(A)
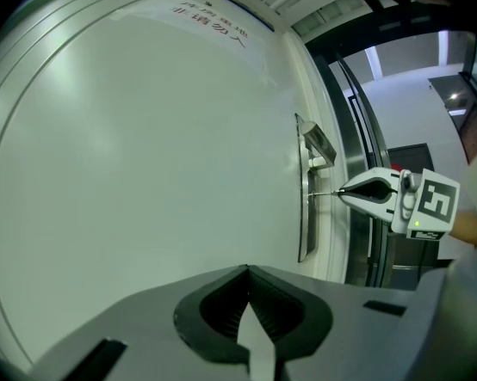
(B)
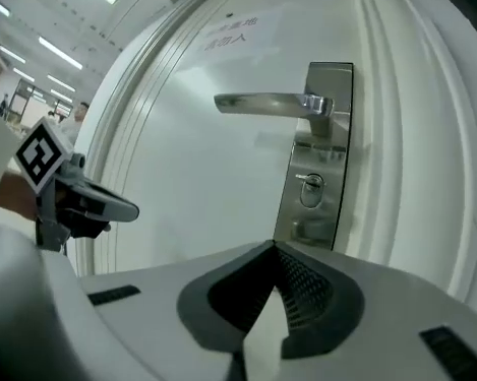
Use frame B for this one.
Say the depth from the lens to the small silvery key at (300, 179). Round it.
~0.17 meters.

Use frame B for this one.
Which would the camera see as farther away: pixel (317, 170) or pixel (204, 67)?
Pixel (204, 67).

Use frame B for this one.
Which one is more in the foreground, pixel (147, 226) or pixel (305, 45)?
Pixel (305, 45).

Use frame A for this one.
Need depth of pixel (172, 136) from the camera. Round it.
~0.12 meters.

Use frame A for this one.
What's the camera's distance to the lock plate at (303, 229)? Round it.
~0.23 meters.

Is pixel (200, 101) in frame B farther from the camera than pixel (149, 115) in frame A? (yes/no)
Yes.

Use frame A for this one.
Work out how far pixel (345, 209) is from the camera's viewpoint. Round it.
~0.29 meters.

